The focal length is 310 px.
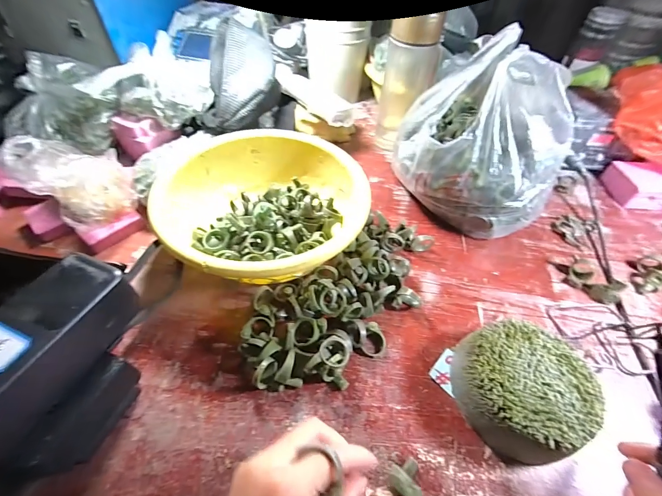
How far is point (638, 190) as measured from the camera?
44.4 cm

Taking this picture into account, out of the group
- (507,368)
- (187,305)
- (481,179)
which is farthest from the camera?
(481,179)

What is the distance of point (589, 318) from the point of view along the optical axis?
34.2cm

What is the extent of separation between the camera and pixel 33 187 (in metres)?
0.32

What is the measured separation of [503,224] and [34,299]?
1.499 ft

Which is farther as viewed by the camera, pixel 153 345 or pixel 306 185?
pixel 306 185

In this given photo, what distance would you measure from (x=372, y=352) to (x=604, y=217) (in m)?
0.41

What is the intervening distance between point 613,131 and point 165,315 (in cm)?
63.8

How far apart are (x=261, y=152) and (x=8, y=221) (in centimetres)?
37.2

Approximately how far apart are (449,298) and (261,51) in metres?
0.44

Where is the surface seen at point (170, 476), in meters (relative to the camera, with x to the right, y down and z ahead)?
(-0.121, 0.173, 0.230)

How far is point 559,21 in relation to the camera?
1079 mm

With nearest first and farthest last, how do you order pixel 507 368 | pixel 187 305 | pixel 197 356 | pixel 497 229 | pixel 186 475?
pixel 186 475 → pixel 507 368 → pixel 197 356 → pixel 187 305 → pixel 497 229

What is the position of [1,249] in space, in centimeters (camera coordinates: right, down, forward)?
(-42.2, 0.2, 38.7)

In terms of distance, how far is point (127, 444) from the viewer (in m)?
0.24

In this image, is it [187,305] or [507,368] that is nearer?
[507,368]

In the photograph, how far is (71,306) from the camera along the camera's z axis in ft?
0.67

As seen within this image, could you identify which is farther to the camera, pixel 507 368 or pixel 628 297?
pixel 628 297

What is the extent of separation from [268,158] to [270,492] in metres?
0.37

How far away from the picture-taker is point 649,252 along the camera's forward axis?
389 millimetres

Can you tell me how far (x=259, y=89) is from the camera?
17.04 inches

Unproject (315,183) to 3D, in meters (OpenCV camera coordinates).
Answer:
(-0.022, -0.090, 0.425)

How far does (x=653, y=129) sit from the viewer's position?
422 mm
